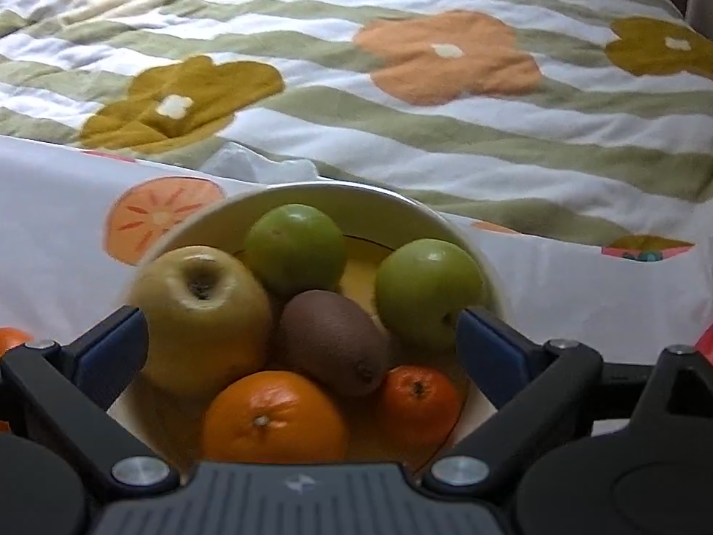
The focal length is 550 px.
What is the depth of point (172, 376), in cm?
23.5
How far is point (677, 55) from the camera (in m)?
0.727
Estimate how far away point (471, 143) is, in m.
0.659
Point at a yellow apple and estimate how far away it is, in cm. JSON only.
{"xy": [203, 313], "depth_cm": 23.1}
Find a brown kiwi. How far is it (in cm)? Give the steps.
Pixel: (331, 342)
Opposite edges: (314, 381), (357, 303)
Apparent size = √((357 − 314)² + (381 − 303)²) = 89 px
True size ≈ 4.0 cm
Distance from the camera = focal length × true size / apparent size = 550 × 4.0 / 89 = 24.7 cm
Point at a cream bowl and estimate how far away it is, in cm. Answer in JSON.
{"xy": [370, 221], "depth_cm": 31.6}
